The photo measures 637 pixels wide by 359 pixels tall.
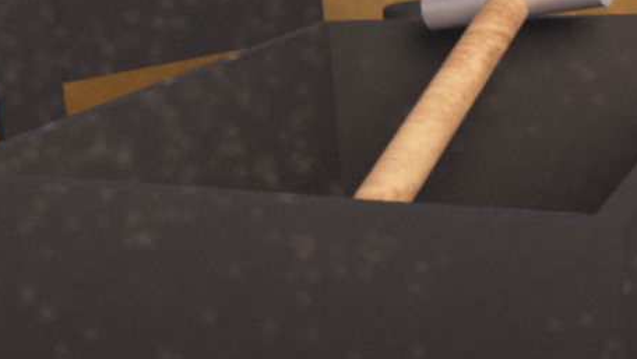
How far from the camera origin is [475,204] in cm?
80.2

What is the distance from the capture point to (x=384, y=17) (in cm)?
104.6

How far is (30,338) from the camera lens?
481mm

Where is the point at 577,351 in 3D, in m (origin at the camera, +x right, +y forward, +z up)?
(0.080, 0.369, -0.053)

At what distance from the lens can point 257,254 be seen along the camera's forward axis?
1.359ft

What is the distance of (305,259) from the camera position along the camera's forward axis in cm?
40.5

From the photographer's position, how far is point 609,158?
29.54 inches

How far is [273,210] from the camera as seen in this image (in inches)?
15.96

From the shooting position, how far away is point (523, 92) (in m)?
0.763

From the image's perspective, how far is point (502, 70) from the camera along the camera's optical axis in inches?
30.11
